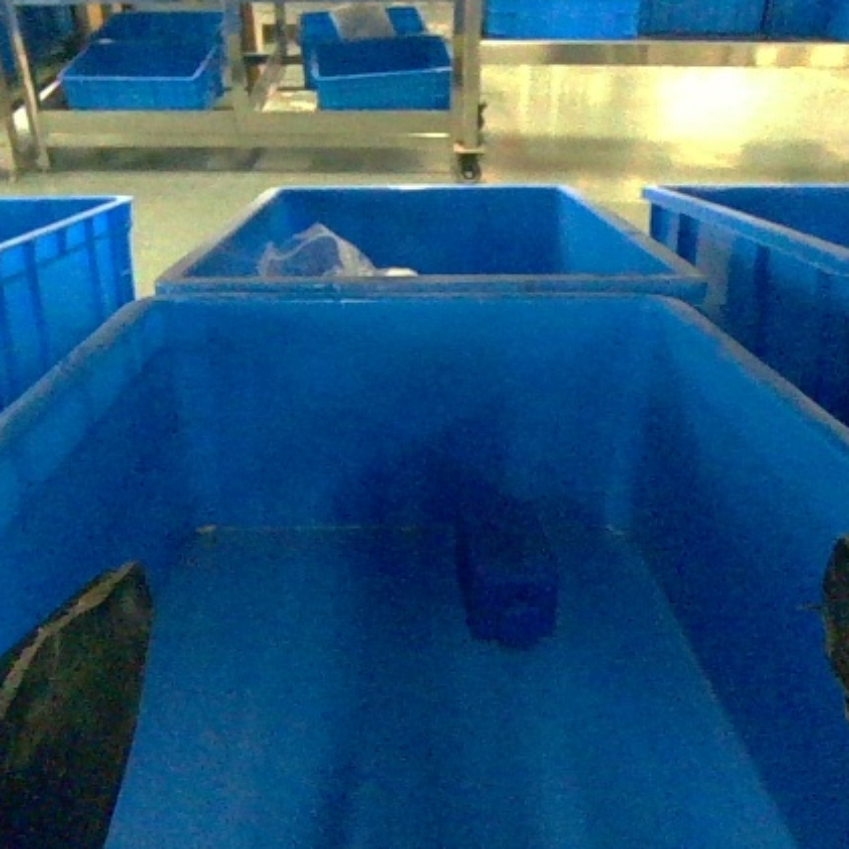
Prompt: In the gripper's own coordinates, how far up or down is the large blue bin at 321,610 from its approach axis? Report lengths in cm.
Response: 26.2 cm down

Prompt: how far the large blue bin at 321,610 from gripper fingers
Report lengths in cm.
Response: 37.6 cm

